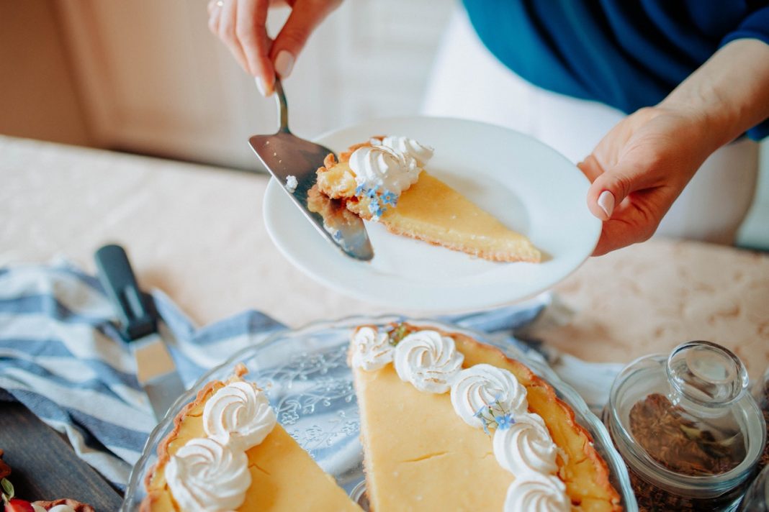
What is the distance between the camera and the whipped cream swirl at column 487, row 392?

From where the picture was taken, the whipped cream swirl at column 487, row 392 is about 48.6 cm away.

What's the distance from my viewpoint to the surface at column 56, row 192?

From the viewpoint of this photo, the surface at column 56, row 192 is 74.6 cm away.

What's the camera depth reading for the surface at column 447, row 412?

The picture puts the surface at column 447, row 412 at a depth of 49.3 cm.

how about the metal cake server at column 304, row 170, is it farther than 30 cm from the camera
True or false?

true

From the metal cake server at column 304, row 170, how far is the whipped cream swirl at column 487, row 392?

Measured in 3D, the distance from the metal cake server at column 304, row 170 to the whipped cream swirl at column 487, row 392 is 18.5 cm.

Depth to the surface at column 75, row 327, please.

The distance between the lens and the surface at column 75, row 327 is 59.9 cm.

